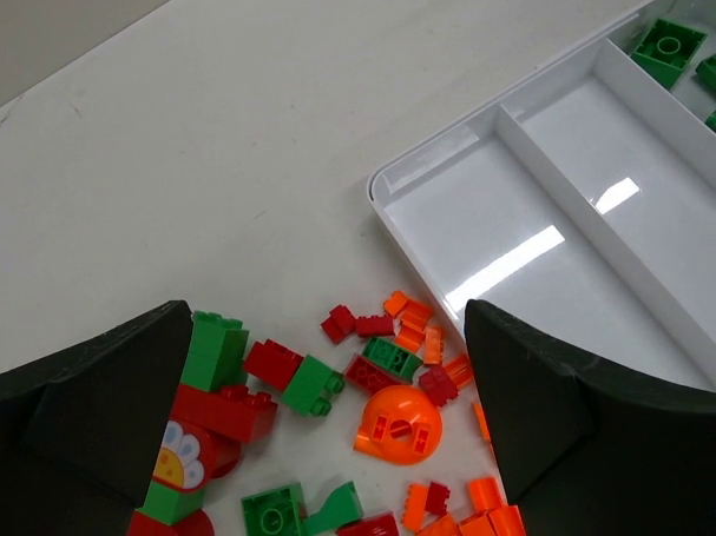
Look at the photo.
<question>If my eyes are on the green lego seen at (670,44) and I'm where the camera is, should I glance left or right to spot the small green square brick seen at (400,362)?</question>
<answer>left</answer>
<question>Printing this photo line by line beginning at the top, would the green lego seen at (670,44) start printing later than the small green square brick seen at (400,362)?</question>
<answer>no</answer>
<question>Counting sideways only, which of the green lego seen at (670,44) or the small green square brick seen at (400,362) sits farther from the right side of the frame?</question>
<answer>the small green square brick</answer>
